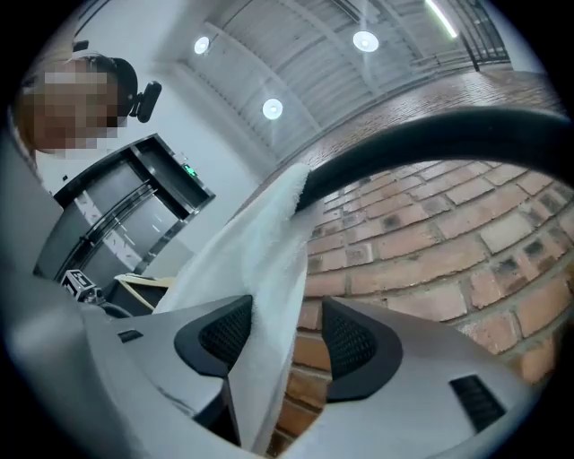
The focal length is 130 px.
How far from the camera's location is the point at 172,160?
2.01 metres

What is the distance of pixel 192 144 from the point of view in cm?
242.9

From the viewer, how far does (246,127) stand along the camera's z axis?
368.4 centimetres

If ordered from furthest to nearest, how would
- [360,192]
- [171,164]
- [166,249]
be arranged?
[171,164]
[166,249]
[360,192]

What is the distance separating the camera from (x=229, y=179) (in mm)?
3001

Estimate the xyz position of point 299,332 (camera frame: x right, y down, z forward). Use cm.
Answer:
(2.3, 20.1, 22.3)

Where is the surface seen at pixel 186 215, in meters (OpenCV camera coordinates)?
(-1.805, -0.226, 2.075)

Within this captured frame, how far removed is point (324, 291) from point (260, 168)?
4.30 metres

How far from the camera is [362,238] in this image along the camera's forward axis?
285mm

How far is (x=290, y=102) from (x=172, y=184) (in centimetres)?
367.6

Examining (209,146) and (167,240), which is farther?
(209,146)

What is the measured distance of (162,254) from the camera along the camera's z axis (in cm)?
97.3

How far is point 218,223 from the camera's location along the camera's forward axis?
2.48 meters

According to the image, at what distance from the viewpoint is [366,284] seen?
0.21 meters

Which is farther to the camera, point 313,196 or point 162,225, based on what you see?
point 162,225

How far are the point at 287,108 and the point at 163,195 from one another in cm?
385.1

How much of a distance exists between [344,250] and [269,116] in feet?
12.85

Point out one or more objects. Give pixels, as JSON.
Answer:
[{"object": "rail", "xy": [431, 144]}]
